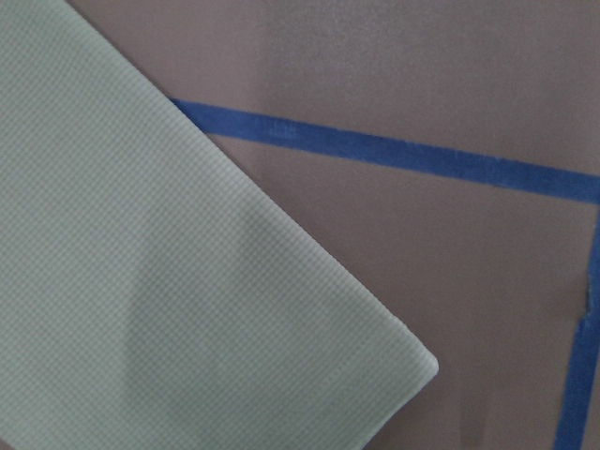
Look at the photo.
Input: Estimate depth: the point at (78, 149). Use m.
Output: 0.156 m
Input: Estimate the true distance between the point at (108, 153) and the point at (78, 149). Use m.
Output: 0.011 m
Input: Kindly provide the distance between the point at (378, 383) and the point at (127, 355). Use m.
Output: 0.090 m
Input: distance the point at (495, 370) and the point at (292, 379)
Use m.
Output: 0.074 m
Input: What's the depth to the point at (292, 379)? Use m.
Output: 0.156 m
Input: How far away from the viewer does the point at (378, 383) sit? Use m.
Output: 0.154 m
